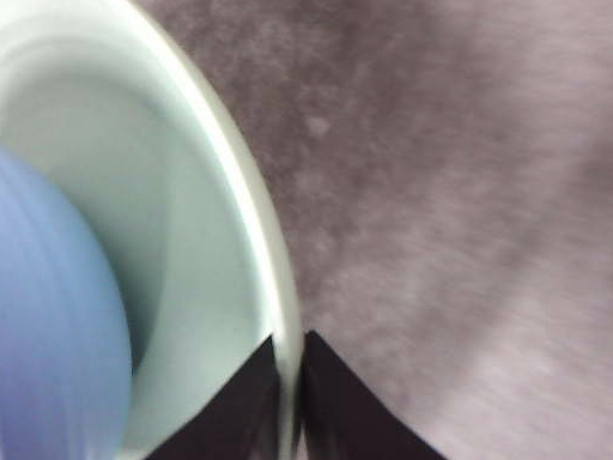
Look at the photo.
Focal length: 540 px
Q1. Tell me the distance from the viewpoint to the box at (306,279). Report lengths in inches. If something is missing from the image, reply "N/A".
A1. N/A

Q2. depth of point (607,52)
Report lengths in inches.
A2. It's roughly 6.0 inches from the lens.

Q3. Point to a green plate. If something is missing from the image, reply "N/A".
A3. (196,198)

